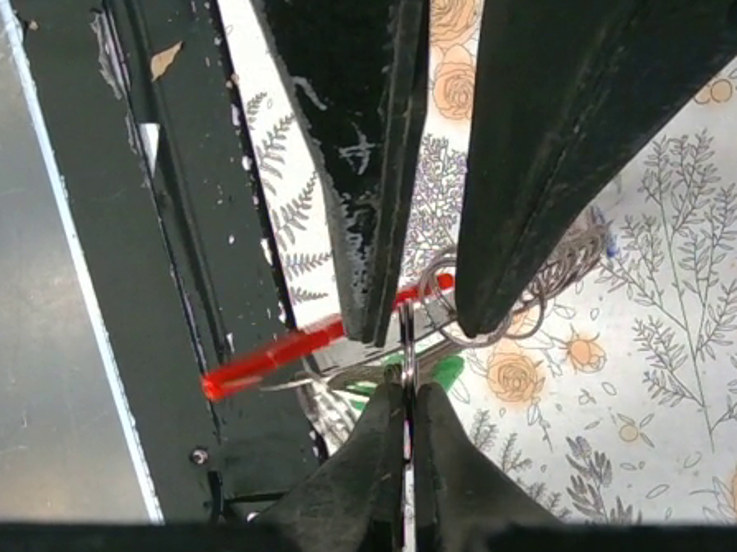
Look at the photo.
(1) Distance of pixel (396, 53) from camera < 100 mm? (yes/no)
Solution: Yes.
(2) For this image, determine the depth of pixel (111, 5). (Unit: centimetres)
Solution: 39.8 cm.
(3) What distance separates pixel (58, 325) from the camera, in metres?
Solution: 0.452 m.
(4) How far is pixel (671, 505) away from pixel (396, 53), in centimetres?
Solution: 34.5 cm.
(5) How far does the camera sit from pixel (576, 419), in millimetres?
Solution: 360 mm.
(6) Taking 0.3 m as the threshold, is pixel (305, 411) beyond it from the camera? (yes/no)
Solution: Yes.
